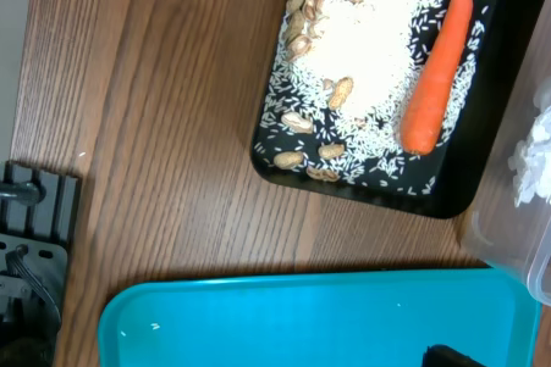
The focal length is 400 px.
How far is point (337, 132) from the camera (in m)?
0.332
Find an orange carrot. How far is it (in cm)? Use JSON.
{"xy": [423, 120], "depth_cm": 31.0}
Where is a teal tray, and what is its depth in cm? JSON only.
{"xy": [241, 357], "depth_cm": 37.5}
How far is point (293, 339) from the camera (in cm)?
37.5
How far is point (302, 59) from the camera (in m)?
0.314
